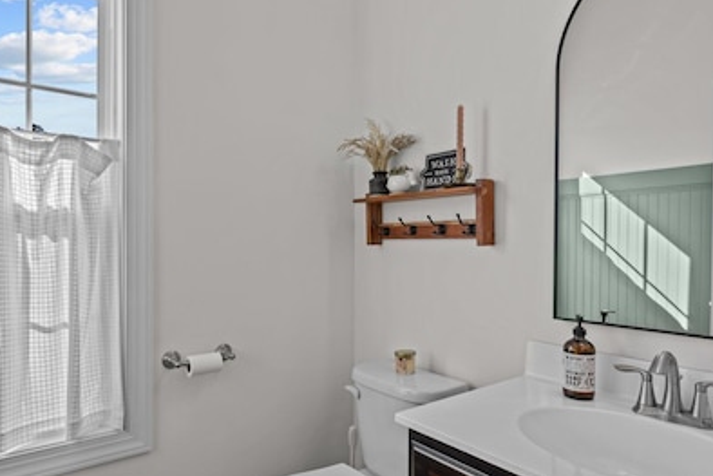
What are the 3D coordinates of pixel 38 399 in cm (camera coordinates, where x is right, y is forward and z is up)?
(-95, 153, -48)

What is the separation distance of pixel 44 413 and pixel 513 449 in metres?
1.36

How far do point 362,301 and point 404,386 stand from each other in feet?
1.91

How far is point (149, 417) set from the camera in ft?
5.66

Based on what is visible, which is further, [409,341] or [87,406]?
[409,341]

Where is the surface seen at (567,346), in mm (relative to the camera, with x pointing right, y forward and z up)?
(552, 1367, -287)

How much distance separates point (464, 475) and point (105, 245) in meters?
1.28

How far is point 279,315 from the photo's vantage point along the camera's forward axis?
2.06 metres

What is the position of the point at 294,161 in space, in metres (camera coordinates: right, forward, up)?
(-0.25, 2.10, 0.30)

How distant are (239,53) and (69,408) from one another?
1.35m

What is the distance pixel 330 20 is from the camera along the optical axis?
223 centimetres

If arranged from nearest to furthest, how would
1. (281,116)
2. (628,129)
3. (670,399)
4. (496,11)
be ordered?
(670,399), (628,129), (496,11), (281,116)

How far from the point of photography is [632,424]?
1.19 metres

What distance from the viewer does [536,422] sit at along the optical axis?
1.23 meters

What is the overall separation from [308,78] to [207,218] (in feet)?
2.40

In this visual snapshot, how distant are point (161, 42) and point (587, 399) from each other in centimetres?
171

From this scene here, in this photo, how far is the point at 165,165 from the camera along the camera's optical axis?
178 cm

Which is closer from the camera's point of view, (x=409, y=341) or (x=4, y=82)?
(x=4, y=82)

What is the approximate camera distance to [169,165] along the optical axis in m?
1.79

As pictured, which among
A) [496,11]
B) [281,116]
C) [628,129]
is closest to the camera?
[628,129]

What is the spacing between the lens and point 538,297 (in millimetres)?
1597

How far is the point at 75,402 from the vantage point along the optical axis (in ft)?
5.23

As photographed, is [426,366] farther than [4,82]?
Yes
